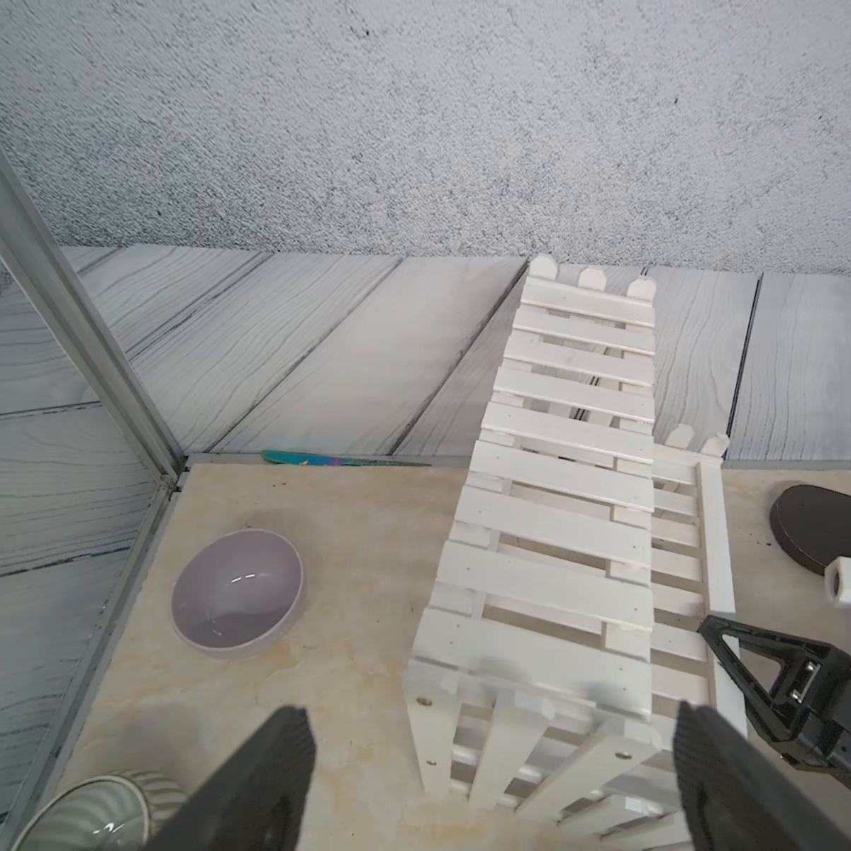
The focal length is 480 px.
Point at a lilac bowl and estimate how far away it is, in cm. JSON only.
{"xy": [237, 592], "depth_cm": 47.5}
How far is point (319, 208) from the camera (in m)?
0.414
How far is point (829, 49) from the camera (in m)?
0.351
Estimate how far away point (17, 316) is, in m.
0.416
